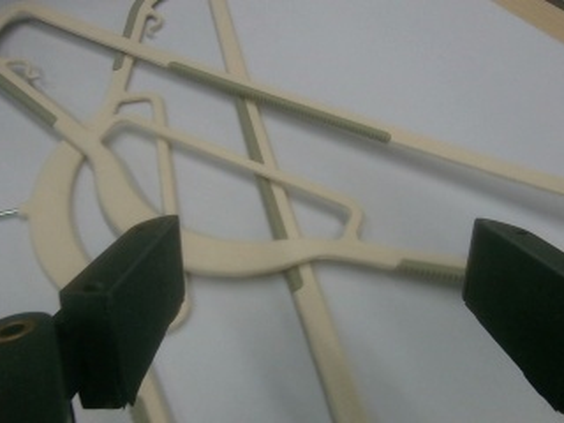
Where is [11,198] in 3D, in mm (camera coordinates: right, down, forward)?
(-140, -7, 200)

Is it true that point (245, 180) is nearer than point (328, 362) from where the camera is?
No

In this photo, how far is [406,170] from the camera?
0.736 ft

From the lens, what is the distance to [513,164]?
0.226 m

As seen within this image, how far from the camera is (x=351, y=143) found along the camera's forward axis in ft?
0.766

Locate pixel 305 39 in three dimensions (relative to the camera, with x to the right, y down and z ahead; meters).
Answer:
(0.018, -0.130, 0.289)

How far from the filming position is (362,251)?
0.619 feet

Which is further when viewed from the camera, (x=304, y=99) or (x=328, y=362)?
(x=304, y=99)

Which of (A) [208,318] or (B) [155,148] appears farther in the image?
(B) [155,148]

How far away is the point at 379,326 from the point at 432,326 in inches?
0.97

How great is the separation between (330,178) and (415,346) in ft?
0.321

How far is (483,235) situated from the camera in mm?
87

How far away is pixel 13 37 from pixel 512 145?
347 millimetres

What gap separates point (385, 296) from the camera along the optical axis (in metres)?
0.181

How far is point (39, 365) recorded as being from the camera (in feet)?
0.180

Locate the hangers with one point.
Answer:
[268,194]

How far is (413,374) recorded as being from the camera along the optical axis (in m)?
0.162

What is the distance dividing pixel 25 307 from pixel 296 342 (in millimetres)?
121
